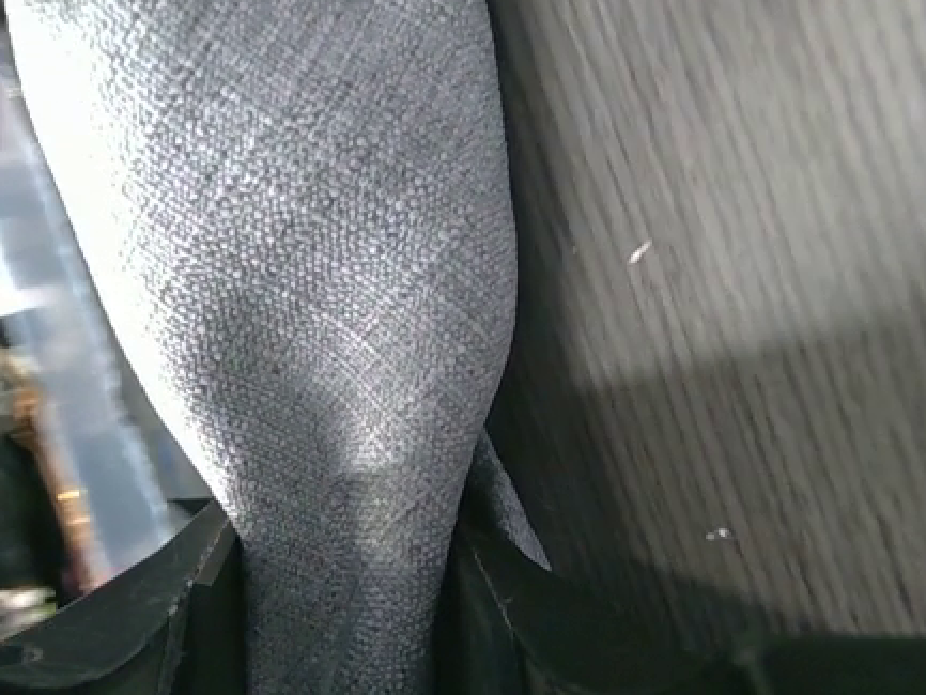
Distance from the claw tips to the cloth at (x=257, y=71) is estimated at 8.0 centimeters.
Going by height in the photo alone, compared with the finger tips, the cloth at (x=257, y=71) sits higher.
